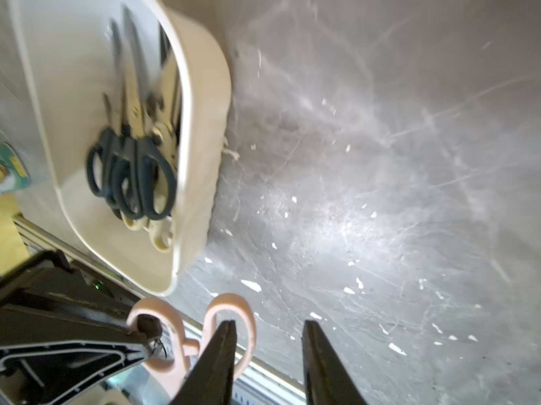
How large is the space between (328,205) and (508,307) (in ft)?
0.472

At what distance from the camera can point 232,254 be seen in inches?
10.39

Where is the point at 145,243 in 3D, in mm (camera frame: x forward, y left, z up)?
(274, 152, -46)

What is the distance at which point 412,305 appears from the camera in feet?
0.653

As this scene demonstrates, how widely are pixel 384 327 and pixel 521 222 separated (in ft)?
0.432

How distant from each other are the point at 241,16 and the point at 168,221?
0.194m

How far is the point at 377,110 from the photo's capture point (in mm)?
155

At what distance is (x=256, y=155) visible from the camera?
20.3cm

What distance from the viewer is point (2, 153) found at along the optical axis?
370 millimetres

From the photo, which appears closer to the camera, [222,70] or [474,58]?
[474,58]

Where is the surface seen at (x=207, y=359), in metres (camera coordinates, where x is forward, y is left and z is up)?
(0.071, 0.020, -0.046)

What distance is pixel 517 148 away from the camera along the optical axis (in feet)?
0.444

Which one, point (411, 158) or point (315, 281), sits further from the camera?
point (315, 281)

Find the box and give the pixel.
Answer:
[203,150]

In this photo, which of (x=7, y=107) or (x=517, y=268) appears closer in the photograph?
(x=517, y=268)

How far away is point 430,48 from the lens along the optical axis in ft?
0.438

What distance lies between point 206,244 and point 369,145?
20.4 cm

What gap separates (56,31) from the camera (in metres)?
0.178
